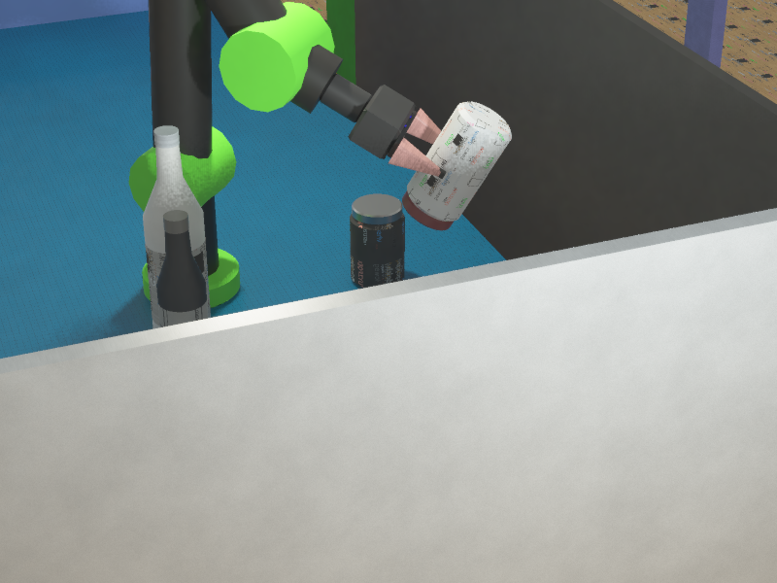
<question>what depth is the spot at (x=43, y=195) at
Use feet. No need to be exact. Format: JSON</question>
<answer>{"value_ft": 8}</answer>
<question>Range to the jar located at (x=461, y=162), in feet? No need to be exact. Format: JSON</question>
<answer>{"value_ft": 6}</answer>
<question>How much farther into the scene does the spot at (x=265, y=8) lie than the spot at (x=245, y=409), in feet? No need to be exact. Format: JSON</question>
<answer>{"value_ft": 2}</answer>
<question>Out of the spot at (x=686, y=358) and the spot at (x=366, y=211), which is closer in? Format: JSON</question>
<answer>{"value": "spot at (x=686, y=358)"}</answer>
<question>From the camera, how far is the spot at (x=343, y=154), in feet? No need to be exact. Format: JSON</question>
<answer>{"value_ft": 8}</answer>
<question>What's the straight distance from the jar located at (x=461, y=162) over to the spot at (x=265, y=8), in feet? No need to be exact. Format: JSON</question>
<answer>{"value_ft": 1}</answer>
